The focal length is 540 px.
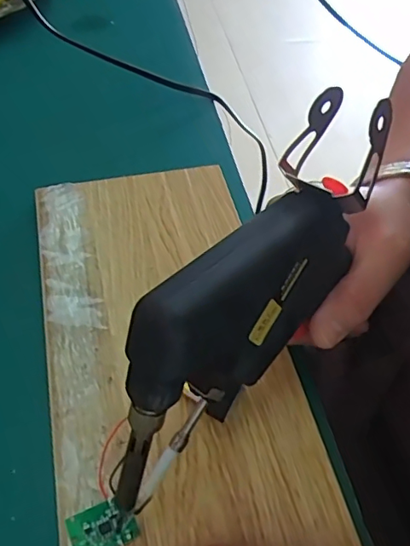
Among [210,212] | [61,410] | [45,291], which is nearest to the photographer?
[61,410]

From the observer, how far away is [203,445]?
25.4 centimetres

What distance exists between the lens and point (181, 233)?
1.052 ft

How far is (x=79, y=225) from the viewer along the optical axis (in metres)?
0.320

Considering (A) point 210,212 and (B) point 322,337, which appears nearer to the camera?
(B) point 322,337

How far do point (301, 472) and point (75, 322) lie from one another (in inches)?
5.20

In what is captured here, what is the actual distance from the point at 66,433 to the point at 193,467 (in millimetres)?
60

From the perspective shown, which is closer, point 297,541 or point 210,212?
point 297,541

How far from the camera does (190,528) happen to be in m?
0.236

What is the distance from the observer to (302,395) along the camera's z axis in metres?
0.269

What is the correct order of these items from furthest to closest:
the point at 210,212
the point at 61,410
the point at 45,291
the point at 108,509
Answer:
1. the point at 210,212
2. the point at 45,291
3. the point at 61,410
4. the point at 108,509

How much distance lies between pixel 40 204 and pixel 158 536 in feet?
0.639

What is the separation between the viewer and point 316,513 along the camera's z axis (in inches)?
9.49

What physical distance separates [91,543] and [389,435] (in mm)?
146

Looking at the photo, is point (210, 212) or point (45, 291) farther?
point (210, 212)

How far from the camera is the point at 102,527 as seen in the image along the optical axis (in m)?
0.231

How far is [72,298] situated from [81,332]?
0.022 meters

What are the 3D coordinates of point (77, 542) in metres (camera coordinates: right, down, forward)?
(-0.050, 0.105, 0.226)

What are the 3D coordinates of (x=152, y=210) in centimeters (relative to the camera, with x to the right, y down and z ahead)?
(-3.3, -3.9, 33.1)

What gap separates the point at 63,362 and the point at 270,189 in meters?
0.299

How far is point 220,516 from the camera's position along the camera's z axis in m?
0.239

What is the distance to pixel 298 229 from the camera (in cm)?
21.1

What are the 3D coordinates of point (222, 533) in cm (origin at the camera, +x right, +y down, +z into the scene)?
(0.8, 10.7, 23.6)
